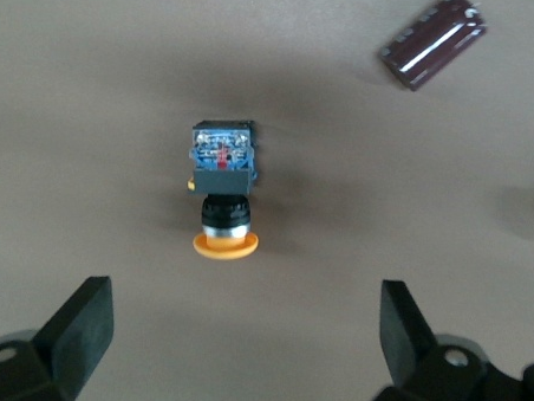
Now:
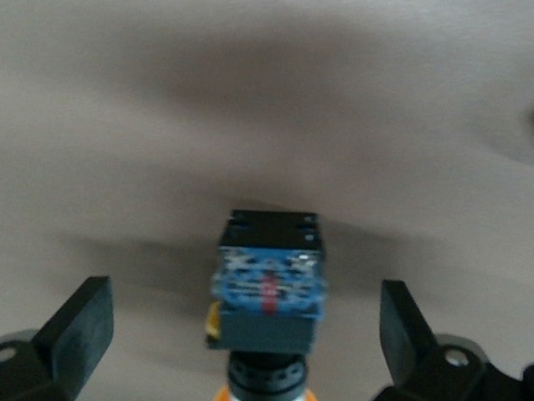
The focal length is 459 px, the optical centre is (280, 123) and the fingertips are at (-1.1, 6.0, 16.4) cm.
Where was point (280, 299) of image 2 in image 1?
[228, 160]
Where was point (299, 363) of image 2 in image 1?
[243, 204]
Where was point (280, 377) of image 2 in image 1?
[231, 211]
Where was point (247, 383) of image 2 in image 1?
[211, 214]
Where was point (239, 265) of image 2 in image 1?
[204, 140]
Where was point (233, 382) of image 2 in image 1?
[204, 217]
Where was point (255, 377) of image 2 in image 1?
[216, 210]
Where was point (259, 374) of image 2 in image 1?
[218, 208]
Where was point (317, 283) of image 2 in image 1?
[248, 149]
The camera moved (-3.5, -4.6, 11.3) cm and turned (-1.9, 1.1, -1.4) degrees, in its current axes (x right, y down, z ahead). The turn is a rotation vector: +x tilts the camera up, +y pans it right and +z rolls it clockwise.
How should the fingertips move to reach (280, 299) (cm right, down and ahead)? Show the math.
Same point in image 1: (228, 160)
Lens distortion: small
Corrected for the turn = (228, 160) rotated by (1.9, -1.1, 1.4) degrees = (218, 143)
Shift in y = 143 − 299 = -156 px
Pixels from centre = 143 − 123 = 20 px
Depth = (focal length × move down − pixels from centre × move ahead) ÷ shift = (459 × (-4.6) − 20 × 11.3) ÷ (-156) = (-2111.4 − 226) ÷ (-156) = -2337.4 ÷ (-156) = 15.0 cm
Right of the camera = (x − centre x) × depth ÷ focal length = (280 − 280) × 15.0 ÷ 459 = 0.0 cm
Down from the camera = (y − centre y) × depth ÷ focal length = (299 − 123) × 15.0 ÷ 459 = 5.8 cm
From the fingertips = (right, down, depth) − fingertips = (0.0, 5.8, 15.0) − (-1.1, 6.0, 16.4) = (1.1, -0.2, -1.4) cm
If I closed now, would that point be between the fingertips? yes
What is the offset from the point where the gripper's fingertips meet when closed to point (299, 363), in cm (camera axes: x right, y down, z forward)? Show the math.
Same point in image 1: (243, 204)
Lens distortion: small
Corrected for the turn = (243, 204) rotated by (1.9, -1.1, 1.4) degrees = (233, 187)
Shift in y = 187 − 363 = -176 px
Pixels from centre = 187 − 123 = 64 px
Depth = (focal length × move down − pixels from centre × move ahead) ÷ shift = (459 × (-4.6) − 64 × 11.3) ÷ (-176) = (-2111.4 − 723.2) ÷ (-176) = -2834.6 ÷ (-176) = 16.1 cm
Right of the camera = (x − centre x) × depth ÷ focal length = (299 − 280) × 16.1 ÷ 459 = 0.7 cm
Down from the camera = (y − centre y) × depth ÷ focal length = (363 − 123) × 16.1 ÷ 459 = 8.4 cm
From the fingertips = (right, down, depth) − fingertips = (0.7, 8.4, 16.1) − (-1.1, 6.0, 16.4) = (1.8, 2.4, -0.3) cm
If I closed now, would that point be between the fingertips? no
